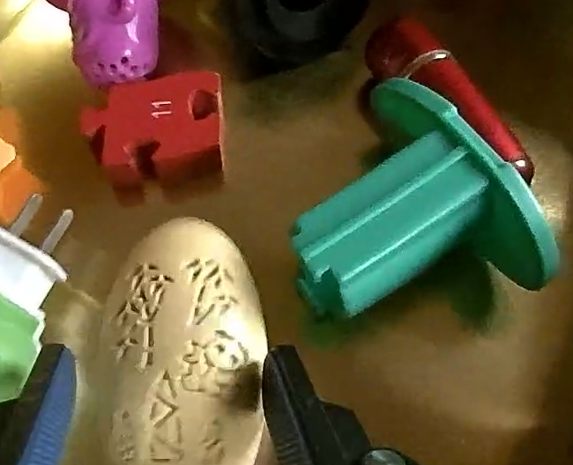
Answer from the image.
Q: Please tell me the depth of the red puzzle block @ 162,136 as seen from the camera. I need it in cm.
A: 16.0 centimetres.
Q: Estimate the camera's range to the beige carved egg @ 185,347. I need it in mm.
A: 122 millimetres.
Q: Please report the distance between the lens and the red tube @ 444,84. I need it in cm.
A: 15.9 centimetres.
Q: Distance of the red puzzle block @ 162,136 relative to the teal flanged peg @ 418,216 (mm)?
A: 80 millimetres.
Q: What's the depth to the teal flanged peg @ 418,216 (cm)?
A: 13.1 centimetres.
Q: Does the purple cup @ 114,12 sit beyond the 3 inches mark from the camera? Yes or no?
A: Yes.
